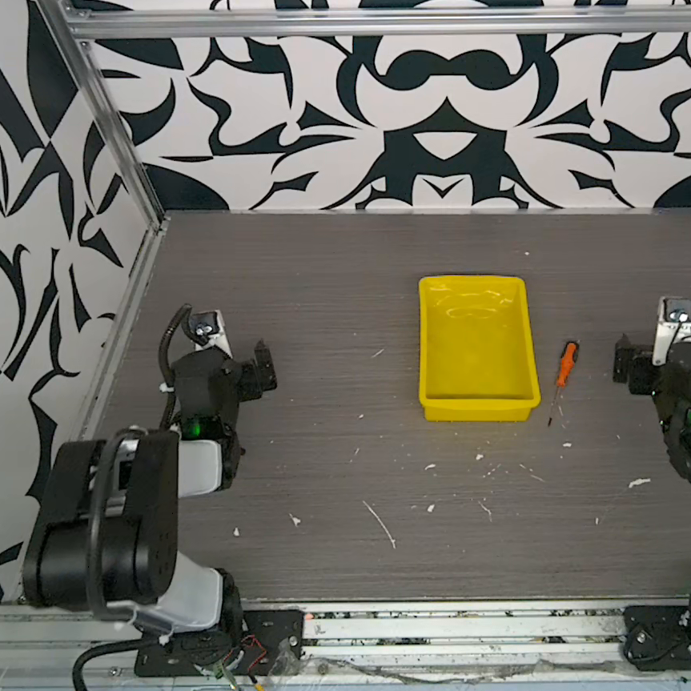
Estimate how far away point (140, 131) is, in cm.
113.6
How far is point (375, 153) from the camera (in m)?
1.18
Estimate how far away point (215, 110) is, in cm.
109.8
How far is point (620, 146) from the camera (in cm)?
115.4
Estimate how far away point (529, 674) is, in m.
0.73
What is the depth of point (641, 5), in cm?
95.0
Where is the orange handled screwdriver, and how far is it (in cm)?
(568, 355), 100.1 cm
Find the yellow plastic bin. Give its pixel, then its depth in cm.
(476, 345), 104.5 cm
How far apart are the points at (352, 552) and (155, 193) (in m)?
0.82
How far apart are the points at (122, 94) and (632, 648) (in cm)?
114.7
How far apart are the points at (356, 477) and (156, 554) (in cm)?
44.8
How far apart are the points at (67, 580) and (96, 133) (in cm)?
86.1
